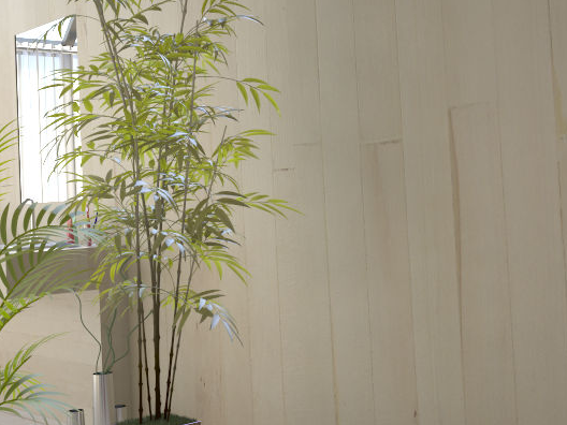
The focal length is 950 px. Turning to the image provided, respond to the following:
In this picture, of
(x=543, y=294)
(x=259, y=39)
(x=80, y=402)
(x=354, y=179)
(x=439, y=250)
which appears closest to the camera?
(x=543, y=294)

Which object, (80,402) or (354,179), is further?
(80,402)

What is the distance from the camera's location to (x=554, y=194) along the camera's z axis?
2458mm

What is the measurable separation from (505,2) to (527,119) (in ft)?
1.09

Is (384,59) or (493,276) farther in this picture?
(384,59)

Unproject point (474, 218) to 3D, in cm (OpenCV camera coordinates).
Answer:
(54, 2, 267)

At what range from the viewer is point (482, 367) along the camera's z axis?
2.67 meters

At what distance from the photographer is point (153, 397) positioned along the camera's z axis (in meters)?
4.01

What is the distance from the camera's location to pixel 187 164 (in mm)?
2871

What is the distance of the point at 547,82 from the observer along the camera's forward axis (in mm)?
2457

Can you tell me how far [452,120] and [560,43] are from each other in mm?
412

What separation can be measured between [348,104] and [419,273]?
599 millimetres

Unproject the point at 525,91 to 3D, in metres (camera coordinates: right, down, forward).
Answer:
(0.65, -0.32, 2.51)

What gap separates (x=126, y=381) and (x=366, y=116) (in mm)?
1786

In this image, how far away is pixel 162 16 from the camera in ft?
12.6

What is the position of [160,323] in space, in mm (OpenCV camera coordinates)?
(-498, 450, 3943)

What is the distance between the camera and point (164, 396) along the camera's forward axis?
394 centimetres

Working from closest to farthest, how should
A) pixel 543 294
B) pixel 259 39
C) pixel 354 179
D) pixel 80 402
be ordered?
pixel 543 294 → pixel 354 179 → pixel 259 39 → pixel 80 402

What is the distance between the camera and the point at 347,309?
309 cm

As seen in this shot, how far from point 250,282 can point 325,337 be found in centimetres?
43

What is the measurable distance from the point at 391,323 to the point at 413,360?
14 cm

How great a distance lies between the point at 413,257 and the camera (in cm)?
285
